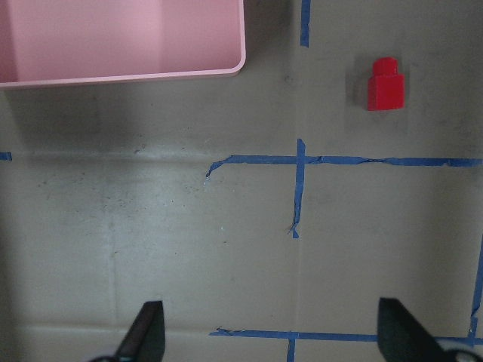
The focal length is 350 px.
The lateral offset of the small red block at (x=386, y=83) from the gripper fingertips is 5.6 inches to the right.
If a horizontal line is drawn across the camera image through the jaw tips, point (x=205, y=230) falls above it.
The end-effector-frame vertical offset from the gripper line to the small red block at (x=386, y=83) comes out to 5.6 inches up.
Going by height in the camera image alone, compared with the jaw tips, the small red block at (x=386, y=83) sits higher.
